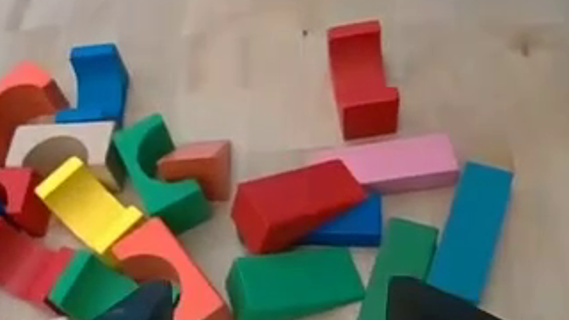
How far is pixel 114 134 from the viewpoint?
0.317 meters

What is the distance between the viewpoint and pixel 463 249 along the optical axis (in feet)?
0.904

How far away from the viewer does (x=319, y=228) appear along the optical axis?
11.33 inches

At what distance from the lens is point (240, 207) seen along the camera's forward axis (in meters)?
0.282

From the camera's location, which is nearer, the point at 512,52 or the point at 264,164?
the point at 264,164

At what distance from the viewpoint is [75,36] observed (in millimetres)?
412

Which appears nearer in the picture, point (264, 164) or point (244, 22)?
point (264, 164)

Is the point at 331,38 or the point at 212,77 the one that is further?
the point at 212,77

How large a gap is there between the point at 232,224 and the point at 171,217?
3.4 cm

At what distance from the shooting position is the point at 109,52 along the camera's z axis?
35.4 cm

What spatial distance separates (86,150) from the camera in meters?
0.319

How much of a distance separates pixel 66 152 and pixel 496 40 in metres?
0.263

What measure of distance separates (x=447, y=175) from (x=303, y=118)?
0.295 ft

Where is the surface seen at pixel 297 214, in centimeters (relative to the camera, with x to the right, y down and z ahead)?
(0.6, 2.6, 27.5)

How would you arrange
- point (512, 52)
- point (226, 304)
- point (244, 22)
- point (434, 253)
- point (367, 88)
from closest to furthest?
point (226, 304), point (434, 253), point (367, 88), point (512, 52), point (244, 22)

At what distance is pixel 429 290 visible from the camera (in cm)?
9.8

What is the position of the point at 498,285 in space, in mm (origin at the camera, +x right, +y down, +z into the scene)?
(100, 60, 278)

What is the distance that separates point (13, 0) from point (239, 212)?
0.289 meters

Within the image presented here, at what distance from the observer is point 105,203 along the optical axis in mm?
311

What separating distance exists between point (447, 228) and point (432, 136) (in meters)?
0.055

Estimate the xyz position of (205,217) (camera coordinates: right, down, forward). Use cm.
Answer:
(-4.3, 3.2, 30.9)

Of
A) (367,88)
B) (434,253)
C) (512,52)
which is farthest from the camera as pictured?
(512,52)

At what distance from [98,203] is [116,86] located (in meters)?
0.087
